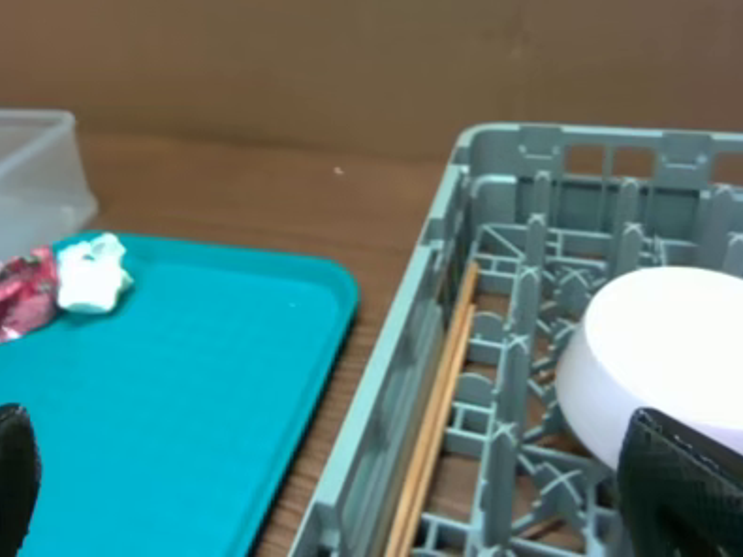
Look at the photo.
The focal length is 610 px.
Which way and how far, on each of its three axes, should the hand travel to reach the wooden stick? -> 4.3 centimeters right, 16.7 centimeters down, 14.2 centimeters forward
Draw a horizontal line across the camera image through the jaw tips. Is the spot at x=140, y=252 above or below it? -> above
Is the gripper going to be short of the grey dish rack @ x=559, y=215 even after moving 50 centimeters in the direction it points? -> nope
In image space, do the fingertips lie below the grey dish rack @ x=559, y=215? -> yep
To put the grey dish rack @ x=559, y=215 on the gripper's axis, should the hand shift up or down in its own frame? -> down
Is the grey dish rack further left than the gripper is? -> nope
